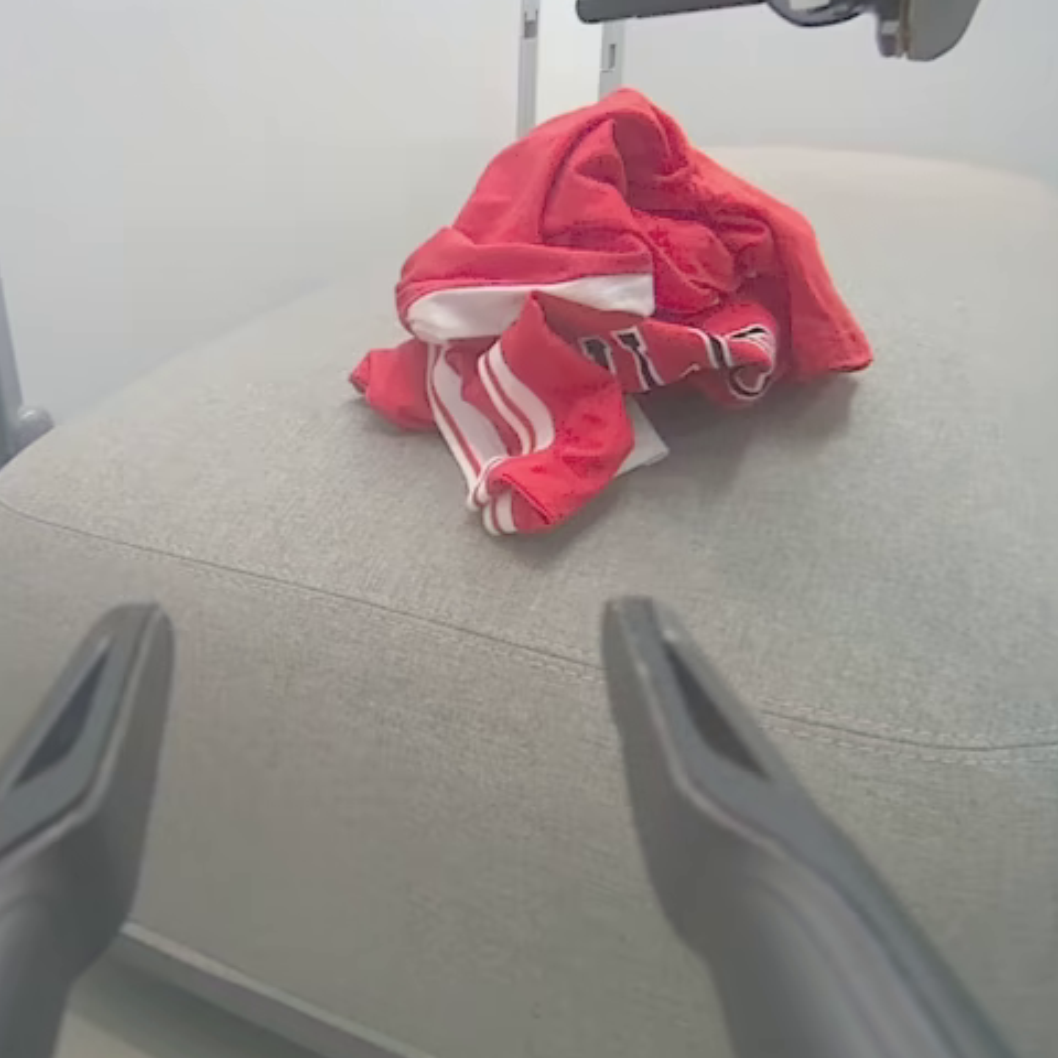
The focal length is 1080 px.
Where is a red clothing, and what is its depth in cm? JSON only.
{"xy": [616, 278], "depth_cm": 41.5}
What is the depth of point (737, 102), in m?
1.315
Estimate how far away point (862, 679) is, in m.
0.354
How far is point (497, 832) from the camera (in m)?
0.390
